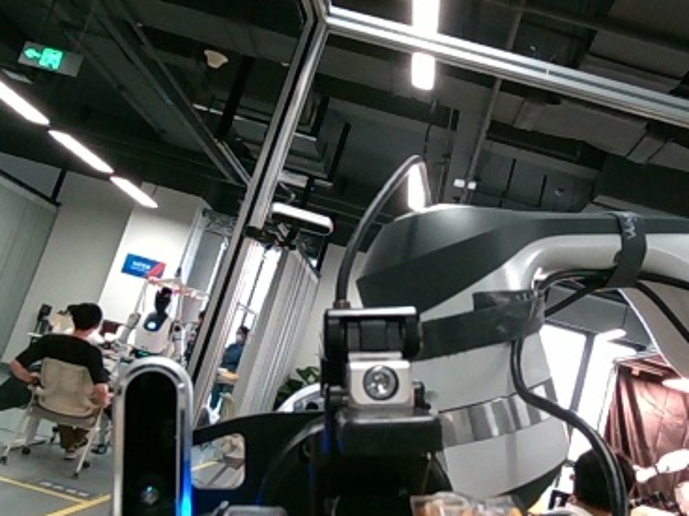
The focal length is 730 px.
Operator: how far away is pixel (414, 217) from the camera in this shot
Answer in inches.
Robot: 14.9 in.
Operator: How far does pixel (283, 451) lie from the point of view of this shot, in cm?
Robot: 25.4 cm.
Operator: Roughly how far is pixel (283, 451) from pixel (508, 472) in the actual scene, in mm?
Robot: 119 mm.
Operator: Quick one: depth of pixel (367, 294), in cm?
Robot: 37.4 cm.
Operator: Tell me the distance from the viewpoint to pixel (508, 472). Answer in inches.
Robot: 12.6 in.
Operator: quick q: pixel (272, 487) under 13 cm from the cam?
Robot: Nope.
